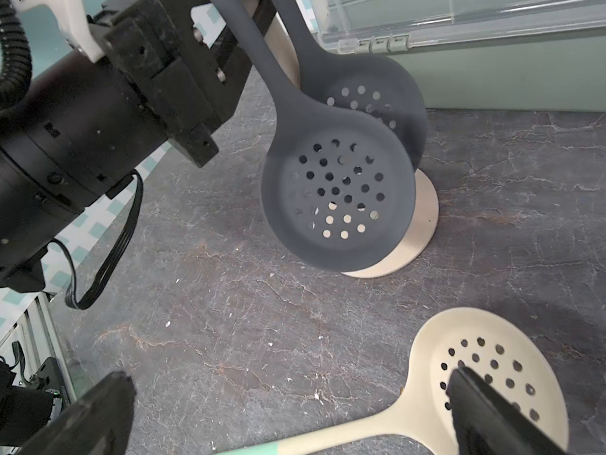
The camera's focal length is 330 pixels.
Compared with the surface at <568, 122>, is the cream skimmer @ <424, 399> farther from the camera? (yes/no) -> No.
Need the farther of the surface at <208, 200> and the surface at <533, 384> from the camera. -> surface at <208, 200>
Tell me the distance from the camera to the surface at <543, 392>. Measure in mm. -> 205
